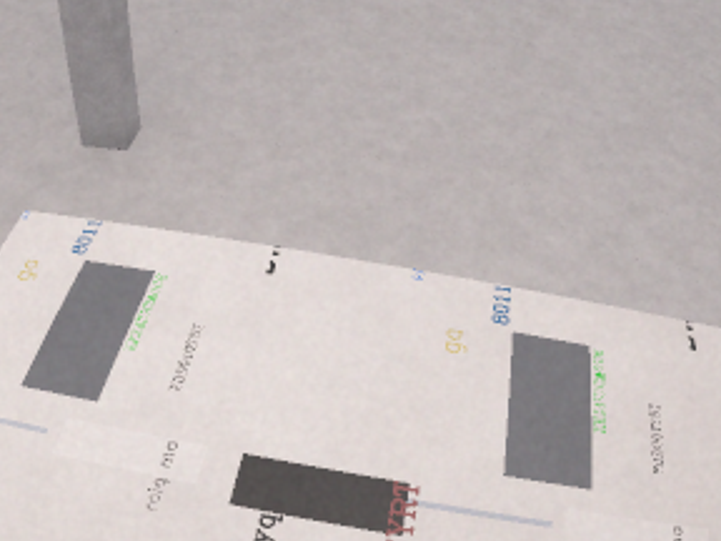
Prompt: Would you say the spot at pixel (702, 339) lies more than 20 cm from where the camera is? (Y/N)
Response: Y

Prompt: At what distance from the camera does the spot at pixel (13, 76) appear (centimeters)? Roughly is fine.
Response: approx. 208 cm

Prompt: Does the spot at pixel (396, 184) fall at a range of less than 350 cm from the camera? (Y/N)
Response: Y

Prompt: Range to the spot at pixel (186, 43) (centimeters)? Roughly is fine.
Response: approx. 223 cm

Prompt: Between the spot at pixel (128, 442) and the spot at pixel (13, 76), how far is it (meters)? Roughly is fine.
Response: approx. 2.01 m

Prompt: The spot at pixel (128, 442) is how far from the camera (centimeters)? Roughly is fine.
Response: approx. 38 cm

